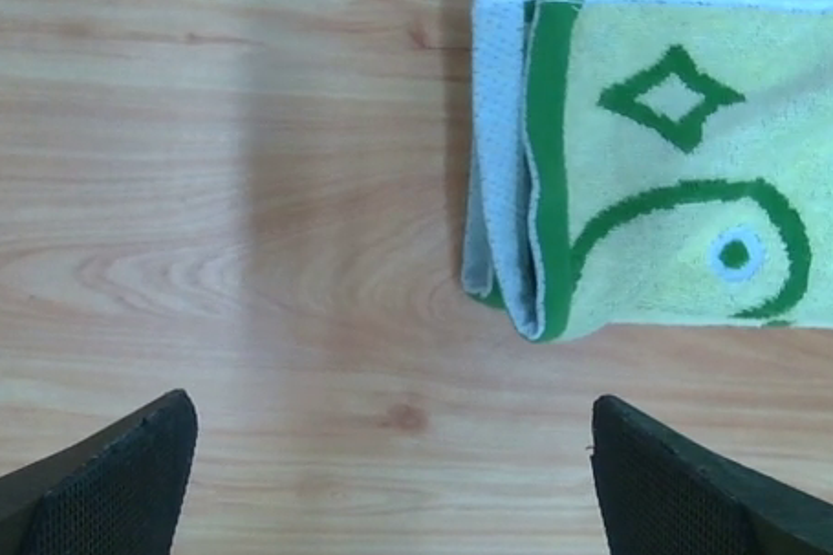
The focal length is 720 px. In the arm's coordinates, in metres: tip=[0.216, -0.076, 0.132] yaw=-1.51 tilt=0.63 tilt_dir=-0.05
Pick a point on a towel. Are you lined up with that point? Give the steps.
Towel: pixel (707, 149)
Spot straight below the gripper: (368, 299)
Offset right in the picture ≈ 0.111 m
Offset up in the picture ≈ 0.055 m
Picture right, in the arm's axes = (cos(yaw), sin(yaw)) = (cos(-1.51), sin(-1.51)) = (0.061, -0.998)
Picture up, in the arm's axes = (-sin(yaw), cos(yaw)) = (0.998, 0.061)
Move = offset right * picture right + offset up * picture up = 0.111 * (0.061, -0.998) + 0.055 * (0.998, 0.061) = (0.062, -0.107) m
Target = tip + move = (0.216, -0.076) + (0.062, -0.107) = (0.278, -0.183) m
Length of the move = sqrt(0.062^2 + (-0.107)^2) = 0.124 m
Lined up (within 0.02 m)? 0.124 >= 0.02, so no
